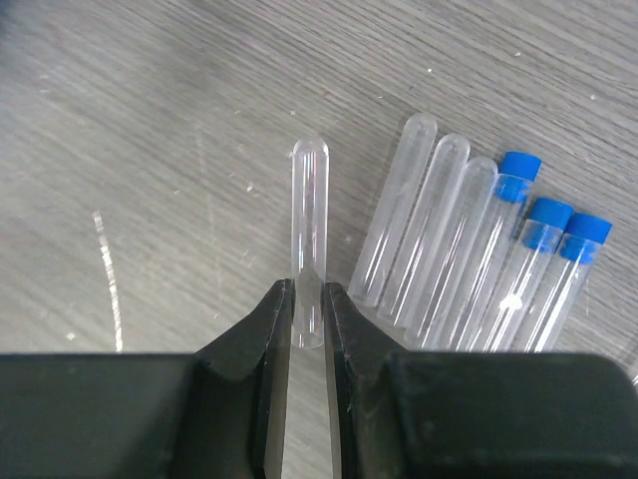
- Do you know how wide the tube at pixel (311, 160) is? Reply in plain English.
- 1.5 cm, roughly.
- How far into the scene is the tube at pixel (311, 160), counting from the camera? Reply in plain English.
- 16.1 cm from the camera.
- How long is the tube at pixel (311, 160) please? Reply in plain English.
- About 8.8 cm, I think.
